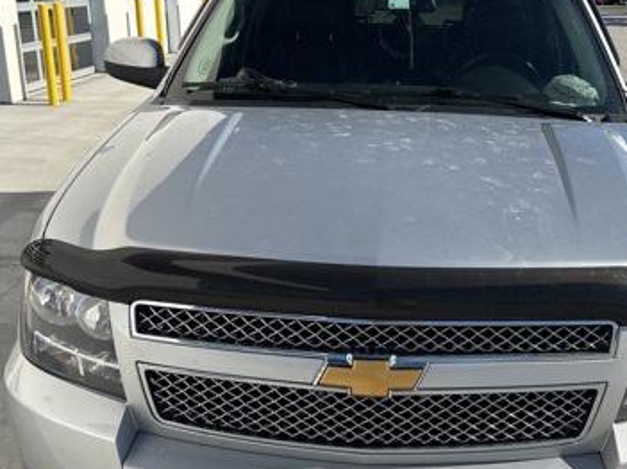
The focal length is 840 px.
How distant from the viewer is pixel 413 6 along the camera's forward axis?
3.54 metres

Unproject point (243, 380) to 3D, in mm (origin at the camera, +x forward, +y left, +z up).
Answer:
(1982, 157, -336)

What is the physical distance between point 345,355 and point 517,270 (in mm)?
439

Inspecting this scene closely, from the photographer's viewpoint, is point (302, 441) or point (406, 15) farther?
point (406, 15)

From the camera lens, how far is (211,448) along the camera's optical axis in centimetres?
205

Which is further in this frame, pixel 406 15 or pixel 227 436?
pixel 406 15

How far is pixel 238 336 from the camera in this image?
1.99 metres

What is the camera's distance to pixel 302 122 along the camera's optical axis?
286cm

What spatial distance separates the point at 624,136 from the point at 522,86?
0.61 meters

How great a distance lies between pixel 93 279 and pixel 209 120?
3.23 feet

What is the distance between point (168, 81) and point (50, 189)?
3.90 meters

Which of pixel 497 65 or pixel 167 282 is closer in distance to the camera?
pixel 167 282

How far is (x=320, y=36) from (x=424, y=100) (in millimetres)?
656

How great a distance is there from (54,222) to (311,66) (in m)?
1.42

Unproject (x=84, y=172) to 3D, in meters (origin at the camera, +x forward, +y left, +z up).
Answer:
(2.61, 0.68, 0.19)

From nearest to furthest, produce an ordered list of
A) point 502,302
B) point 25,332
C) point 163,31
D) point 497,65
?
point 502,302 → point 25,332 → point 497,65 → point 163,31

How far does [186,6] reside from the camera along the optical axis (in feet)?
64.8

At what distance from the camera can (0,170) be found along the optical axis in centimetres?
771

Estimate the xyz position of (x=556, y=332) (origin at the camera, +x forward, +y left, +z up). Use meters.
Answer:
(1.90, -0.56, -0.23)

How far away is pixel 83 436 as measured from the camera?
2.08m

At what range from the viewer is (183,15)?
19.6m

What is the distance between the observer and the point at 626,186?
230 cm

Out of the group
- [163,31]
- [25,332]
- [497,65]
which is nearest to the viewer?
[25,332]
